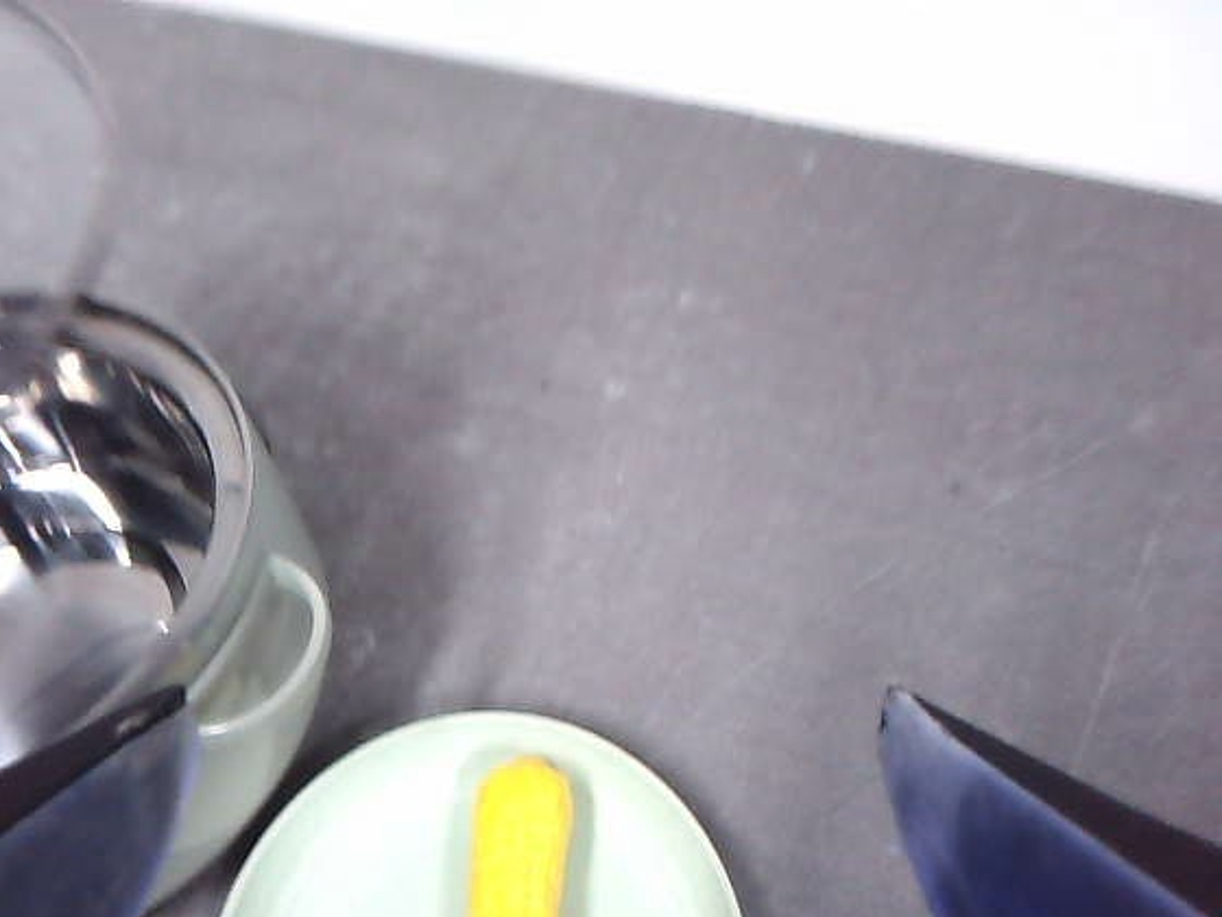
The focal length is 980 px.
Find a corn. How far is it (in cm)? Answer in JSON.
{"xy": [518, 863], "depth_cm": 36.6}
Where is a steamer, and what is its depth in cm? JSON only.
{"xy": [252, 634], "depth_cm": 33.9}
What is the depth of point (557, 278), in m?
0.607
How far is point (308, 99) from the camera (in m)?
0.723
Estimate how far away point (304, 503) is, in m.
0.513
